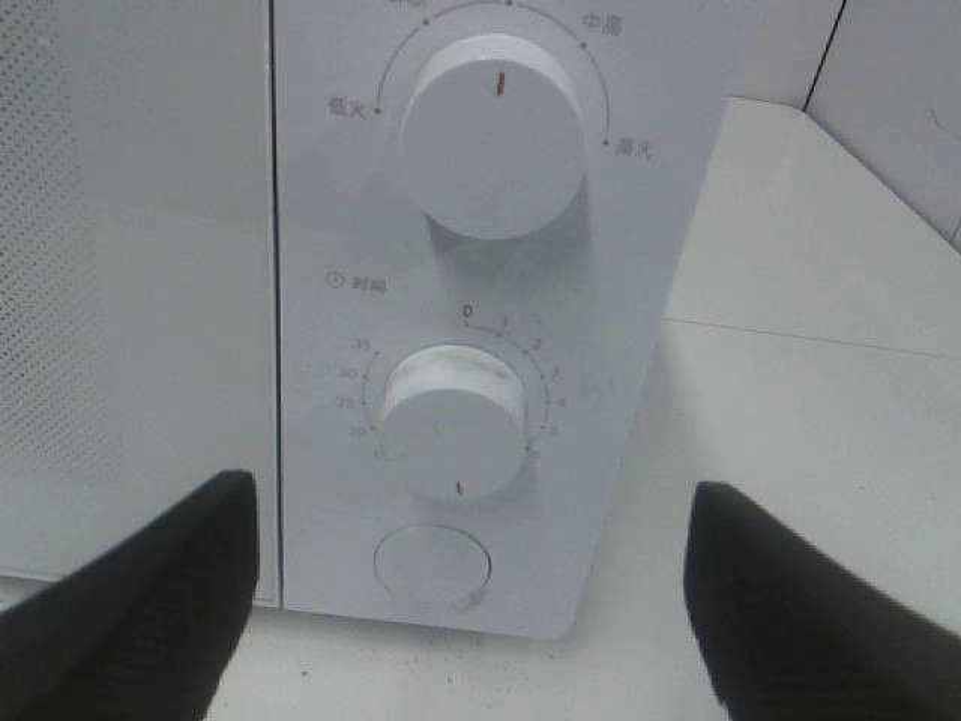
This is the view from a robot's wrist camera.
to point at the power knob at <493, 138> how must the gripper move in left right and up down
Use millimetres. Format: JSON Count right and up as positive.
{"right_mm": 3, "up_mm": 56}
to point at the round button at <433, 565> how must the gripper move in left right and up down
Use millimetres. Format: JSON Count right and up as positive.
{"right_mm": -13, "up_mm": -72}
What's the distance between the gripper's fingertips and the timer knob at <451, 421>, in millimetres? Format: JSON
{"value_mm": 57}
